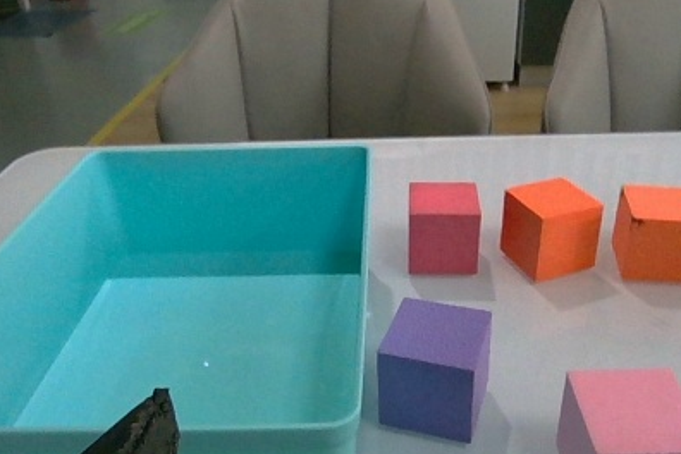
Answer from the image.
The block located at <637, 453> lies roughly 275 millimeters from the fingertips.
